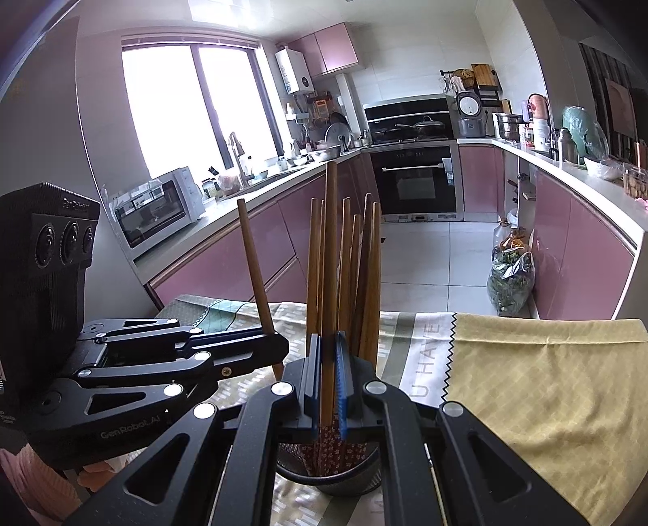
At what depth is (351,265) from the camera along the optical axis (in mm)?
147

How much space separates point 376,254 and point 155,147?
1.615 metres

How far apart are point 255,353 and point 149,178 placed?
1.405 m

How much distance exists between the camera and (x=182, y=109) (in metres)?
1.198

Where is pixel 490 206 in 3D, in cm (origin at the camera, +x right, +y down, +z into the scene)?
(151.7, -67.6, 185.3)

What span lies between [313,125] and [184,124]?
143.8 cm

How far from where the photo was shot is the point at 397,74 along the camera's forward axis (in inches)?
73.36

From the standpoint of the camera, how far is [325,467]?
13.4 centimetres

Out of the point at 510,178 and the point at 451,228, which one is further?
the point at 451,228

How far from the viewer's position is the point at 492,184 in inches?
67.84

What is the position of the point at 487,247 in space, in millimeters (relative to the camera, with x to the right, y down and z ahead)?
(1261, -259, 1630)

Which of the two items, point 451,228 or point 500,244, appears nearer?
point 500,244

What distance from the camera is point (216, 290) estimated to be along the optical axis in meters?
0.853

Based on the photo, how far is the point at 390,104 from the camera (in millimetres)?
2030

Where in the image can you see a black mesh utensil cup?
(352,480)

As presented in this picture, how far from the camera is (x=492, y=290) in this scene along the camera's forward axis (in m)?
1.100

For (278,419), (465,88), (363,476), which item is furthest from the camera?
(465,88)

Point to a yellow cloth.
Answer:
(546, 376)

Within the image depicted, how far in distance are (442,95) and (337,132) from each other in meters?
1.177
